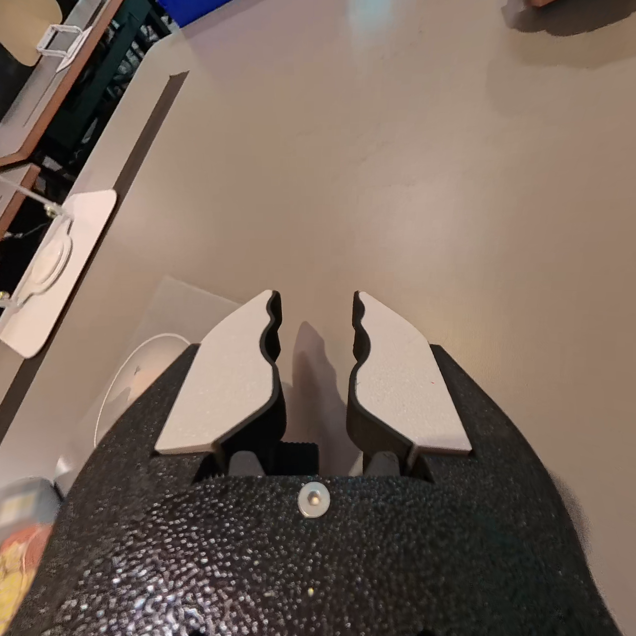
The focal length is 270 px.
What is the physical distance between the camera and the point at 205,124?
304mm

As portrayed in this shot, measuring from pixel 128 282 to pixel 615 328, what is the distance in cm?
35.2

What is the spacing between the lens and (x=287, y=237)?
0.197 m

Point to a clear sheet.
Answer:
(137, 378)

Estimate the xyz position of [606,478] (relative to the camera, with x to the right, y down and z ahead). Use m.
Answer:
(0.103, 0.057, 0.095)

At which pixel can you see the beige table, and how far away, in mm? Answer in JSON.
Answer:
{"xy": [378, 155], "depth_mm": 184}

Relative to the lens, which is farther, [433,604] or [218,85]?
[218,85]

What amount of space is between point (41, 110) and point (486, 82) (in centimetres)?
173.6

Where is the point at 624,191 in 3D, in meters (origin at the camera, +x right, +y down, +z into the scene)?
(0.136, -0.056, 0.119)

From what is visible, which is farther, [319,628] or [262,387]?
[262,387]

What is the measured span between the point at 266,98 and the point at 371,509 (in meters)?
0.341

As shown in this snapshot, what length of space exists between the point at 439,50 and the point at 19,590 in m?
0.425

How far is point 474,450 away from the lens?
0.061 m

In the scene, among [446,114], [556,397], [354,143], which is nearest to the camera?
[556,397]

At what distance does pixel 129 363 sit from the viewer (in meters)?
0.226

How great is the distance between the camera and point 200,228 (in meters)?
0.246

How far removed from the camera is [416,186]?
0.538ft

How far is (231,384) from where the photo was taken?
0.076 metres

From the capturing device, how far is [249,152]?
0.250 m

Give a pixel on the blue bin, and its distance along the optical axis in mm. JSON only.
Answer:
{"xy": [179, 12], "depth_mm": 420}
